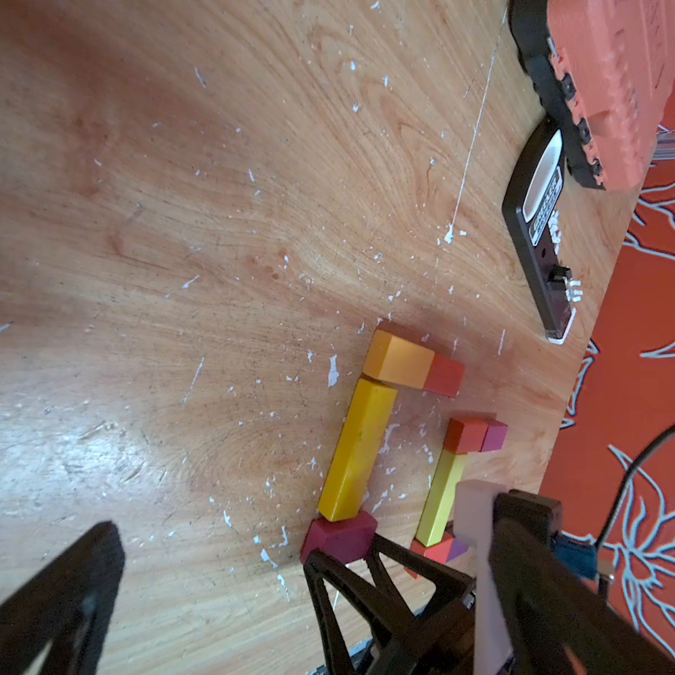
**Question:** Am I, at my fingertips, closer than 26 centimeters to the orange block at <397, 361>?
**Answer:** yep

**Question:** Am I, at my fingertips, closer than 49 centimeters to the red block at <445, 378>?
**Answer:** yep

**Question:** Am I, at my fingertips, closer than 10 centimeters to the magenta block at <338, 538>?
**Answer:** nope

